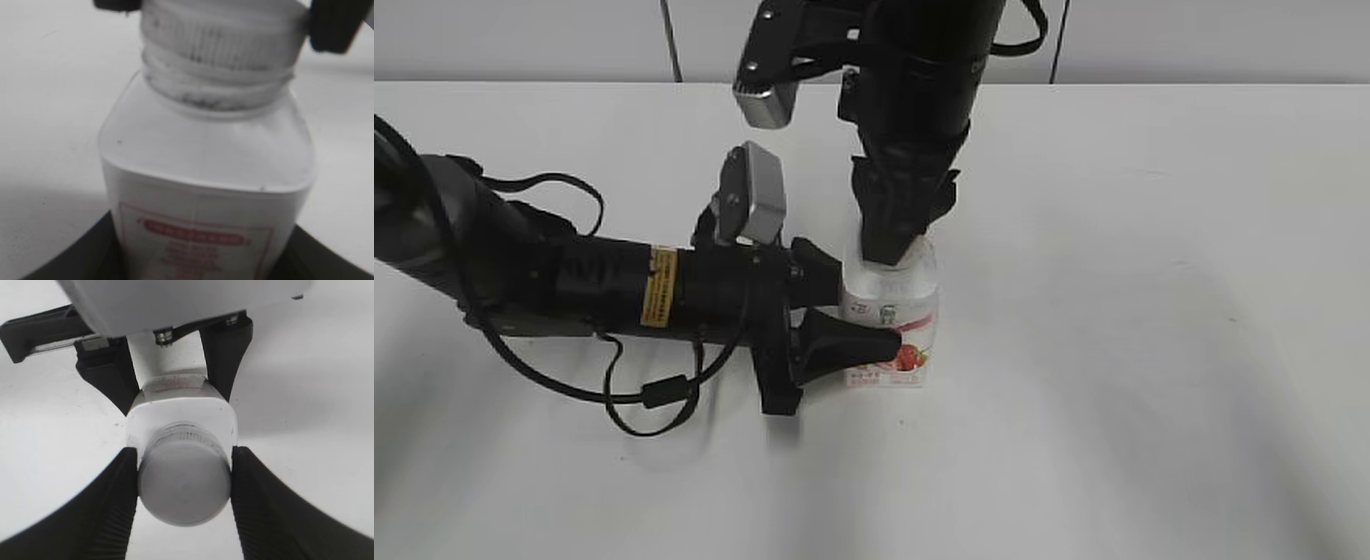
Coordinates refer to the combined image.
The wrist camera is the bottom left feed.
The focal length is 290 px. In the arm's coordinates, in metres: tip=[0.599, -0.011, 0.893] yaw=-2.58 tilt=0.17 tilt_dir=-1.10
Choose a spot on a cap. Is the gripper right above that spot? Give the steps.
Cap: pixel (184, 484)
Spot straight below the gripper: (185, 469)
Offset right in the picture ≈ -0.001 m
Offset up in the picture ≈ -0.002 m
Picture right, in the arm's axes = (cos(yaw), sin(yaw)) = (cos(-2.58), sin(-2.58)) = (-0.846, -0.533)
Picture up, in the arm's axes = (-sin(yaw), cos(yaw)) = (0.533, -0.846)
Move = offset right × picture right + offset up × picture up = -0.001 × (-0.846, -0.533) + (-0.002) × (0.533, -0.846) = (0.000, 0.002) m
Goal = tip + move = (0.599, -0.011) + (0.000, 0.002) = (0.599, -0.009) m
Length of the move = √(0.000² + 0.002²) = 0.002 m
Lined up (within 0.02 m)? 0.002 < 0.02, so yes
